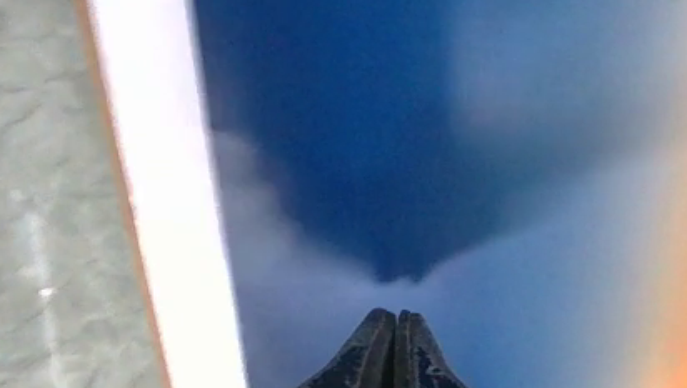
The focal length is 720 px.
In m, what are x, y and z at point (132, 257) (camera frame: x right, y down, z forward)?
(-0.046, 0.014, 0.165)

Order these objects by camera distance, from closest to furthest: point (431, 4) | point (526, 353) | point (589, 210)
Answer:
point (431, 4) < point (589, 210) < point (526, 353)

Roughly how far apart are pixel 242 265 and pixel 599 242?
0.080 m

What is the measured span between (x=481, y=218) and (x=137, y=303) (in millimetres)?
81

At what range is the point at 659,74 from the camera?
0.136 m

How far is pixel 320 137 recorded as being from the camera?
0.146 m

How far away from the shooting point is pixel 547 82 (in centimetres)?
13.8

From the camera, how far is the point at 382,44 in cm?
13.6

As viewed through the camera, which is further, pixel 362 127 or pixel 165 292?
pixel 165 292

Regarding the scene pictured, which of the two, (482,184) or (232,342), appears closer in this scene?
(482,184)

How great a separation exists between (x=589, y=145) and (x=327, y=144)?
0.175 feet

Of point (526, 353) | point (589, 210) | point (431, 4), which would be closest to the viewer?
point (431, 4)

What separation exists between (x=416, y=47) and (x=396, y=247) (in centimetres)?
4.5

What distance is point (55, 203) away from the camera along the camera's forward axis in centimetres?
15.8

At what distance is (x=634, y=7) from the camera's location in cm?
13.0

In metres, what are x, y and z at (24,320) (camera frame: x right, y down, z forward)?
(-0.074, 0.030, 0.175)

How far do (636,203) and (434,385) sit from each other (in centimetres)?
7.7

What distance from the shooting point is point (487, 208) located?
0.153 metres

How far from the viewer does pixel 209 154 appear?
149 millimetres

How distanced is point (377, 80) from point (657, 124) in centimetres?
5.8

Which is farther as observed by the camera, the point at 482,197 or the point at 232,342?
the point at 232,342

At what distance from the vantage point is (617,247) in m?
0.156

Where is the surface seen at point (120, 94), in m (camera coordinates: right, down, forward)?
(-0.041, -0.019, 0.143)
